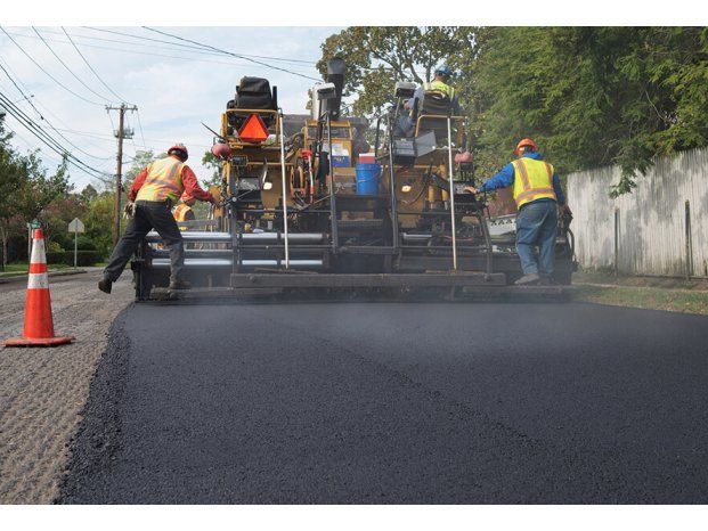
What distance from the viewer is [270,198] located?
10157 millimetres

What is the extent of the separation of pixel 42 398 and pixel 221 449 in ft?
4.85

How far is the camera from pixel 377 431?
3346 mm

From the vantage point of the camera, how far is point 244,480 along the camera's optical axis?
2704mm

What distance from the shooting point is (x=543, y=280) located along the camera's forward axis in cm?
923

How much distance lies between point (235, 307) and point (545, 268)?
375 cm

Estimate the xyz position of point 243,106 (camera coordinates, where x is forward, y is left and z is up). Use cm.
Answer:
(1013, 147, 211)

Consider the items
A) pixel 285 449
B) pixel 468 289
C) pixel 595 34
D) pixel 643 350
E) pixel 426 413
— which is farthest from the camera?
pixel 595 34

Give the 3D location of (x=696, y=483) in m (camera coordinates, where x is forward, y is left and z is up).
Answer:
(2.69, -1.20, -0.76)

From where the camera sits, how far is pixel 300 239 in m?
9.09

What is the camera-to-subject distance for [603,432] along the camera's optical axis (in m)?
3.34

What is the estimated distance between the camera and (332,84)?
9411 millimetres

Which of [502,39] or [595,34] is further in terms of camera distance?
[502,39]

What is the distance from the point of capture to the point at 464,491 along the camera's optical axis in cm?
261

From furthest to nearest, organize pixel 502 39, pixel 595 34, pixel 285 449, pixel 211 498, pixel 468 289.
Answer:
pixel 502 39 → pixel 595 34 → pixel 468 289 → pixel 285 449 → pixel 211 498

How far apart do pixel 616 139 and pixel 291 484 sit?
42.3ft

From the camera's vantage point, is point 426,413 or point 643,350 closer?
point 426,413

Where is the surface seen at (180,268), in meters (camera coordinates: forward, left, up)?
(8.68, 1.98, -0.03)

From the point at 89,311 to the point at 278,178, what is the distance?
3012 mm

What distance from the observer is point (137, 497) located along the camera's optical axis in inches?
100

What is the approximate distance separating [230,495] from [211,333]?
12.5 feet

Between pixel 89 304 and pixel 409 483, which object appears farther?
pixel 89 304

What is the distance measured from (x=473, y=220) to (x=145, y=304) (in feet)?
14.7
